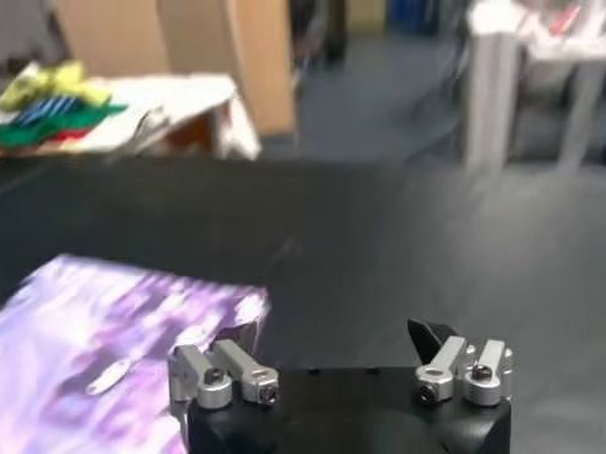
The shirt at (67,334) appears at a camera distance of 1.2 feet.
Checking pixel (526,103) against pixel (265,339), the one with less depth is pixel (265,339).
From pixel (427,149) to pixel (265,339) it is 7.9 feet.
From the viewpoint of this photo, pixel (475,93) is 3.8 feet away.
From where the picture was taken, pixel (162,121) is about 3.5 feet away.
Comparing how far pixel (533,137) and pixel (78,48) are from the camera, the nearer is pixel (78,48).
Pixel (427,149) sits 8.4 feet from the camera.
